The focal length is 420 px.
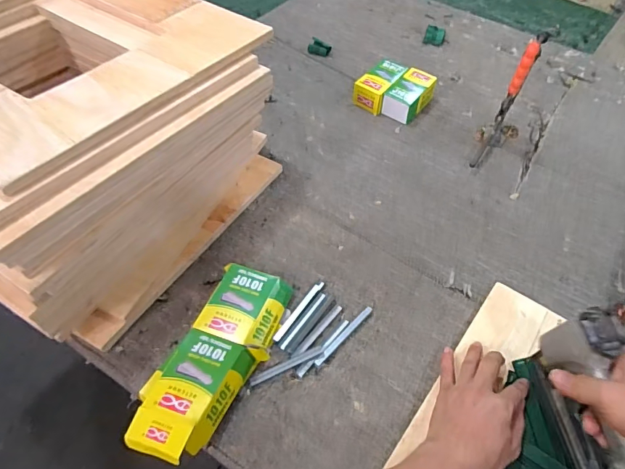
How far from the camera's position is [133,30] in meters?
0.615

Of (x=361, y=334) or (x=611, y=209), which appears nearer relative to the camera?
(x=361, y=334)

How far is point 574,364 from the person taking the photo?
0.443m

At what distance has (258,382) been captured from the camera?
56.1cm

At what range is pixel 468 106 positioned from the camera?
0.898 meters

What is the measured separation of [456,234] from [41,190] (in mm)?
567

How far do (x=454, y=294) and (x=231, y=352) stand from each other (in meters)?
0.332

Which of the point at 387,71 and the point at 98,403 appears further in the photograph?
the point at 98,403

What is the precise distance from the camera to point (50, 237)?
0.459 metres

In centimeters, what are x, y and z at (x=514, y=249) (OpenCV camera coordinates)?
(33.7, 2.5, 67.7)

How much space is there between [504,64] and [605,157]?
1.112 ft

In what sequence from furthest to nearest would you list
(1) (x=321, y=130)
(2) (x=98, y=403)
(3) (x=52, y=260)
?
1. (2) (x=98, y=403)
2. (1) (x=321, y=130)
3. (3) (x=52, y=260)

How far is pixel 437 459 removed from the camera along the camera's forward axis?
1.399 ft

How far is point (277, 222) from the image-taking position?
71.4 cm

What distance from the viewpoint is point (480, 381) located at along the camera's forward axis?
1.593ft

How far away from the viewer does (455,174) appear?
0.774 meters

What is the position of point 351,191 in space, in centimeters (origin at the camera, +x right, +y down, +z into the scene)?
(7.2, -7.7, 75.5)

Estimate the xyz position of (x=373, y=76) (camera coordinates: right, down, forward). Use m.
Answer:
(0.130, -0.330, 0.879)

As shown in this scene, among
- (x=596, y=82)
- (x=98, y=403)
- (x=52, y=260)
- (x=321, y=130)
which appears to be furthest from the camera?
(x=98, y=403)

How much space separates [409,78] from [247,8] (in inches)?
65.83

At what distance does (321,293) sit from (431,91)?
20.62 inches

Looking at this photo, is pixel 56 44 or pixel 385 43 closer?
pixel 56 44

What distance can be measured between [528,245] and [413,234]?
19.4 cm
